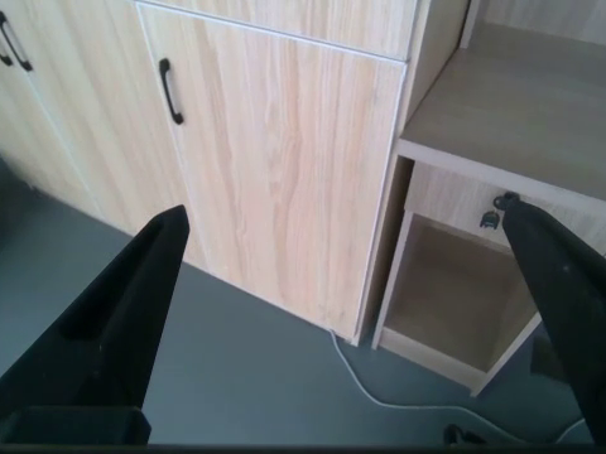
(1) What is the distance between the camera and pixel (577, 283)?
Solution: 0.093 m.
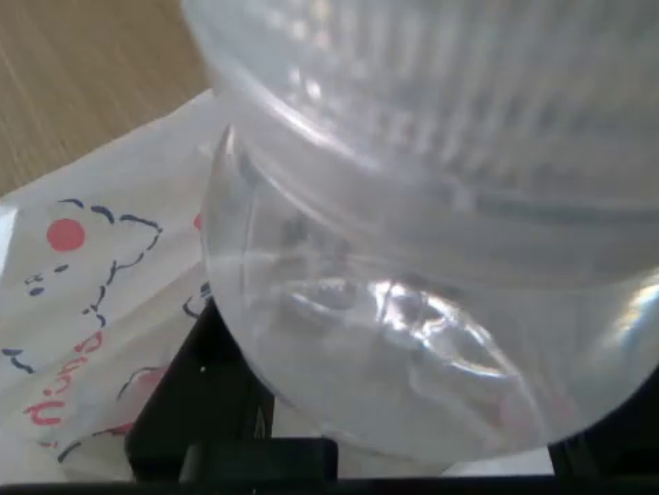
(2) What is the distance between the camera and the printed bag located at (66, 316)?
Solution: 0.177 m.
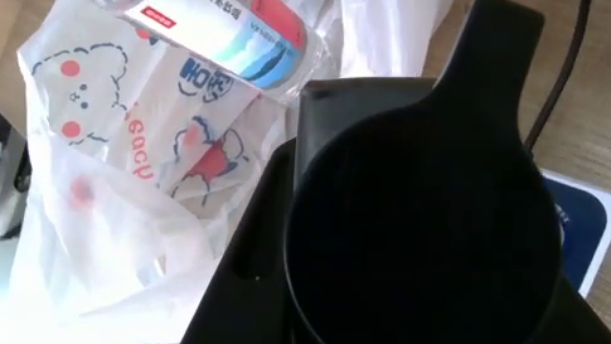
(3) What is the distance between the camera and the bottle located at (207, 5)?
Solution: 0.208 m.
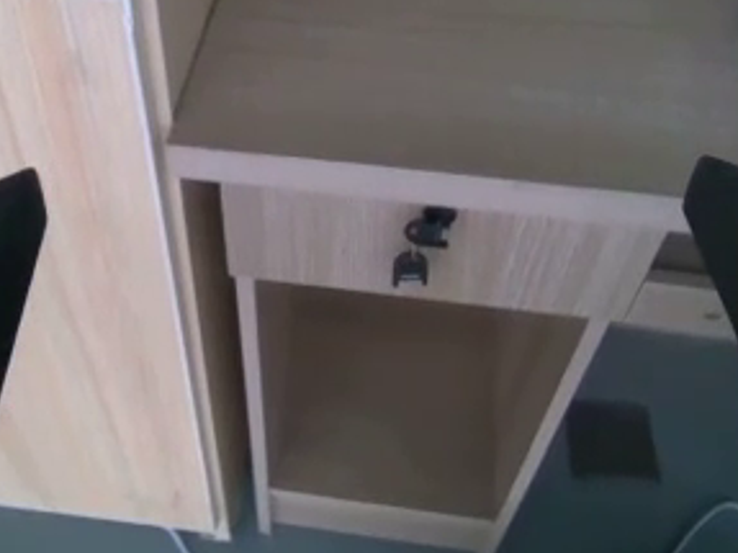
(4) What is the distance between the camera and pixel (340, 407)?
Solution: 1.052 m.
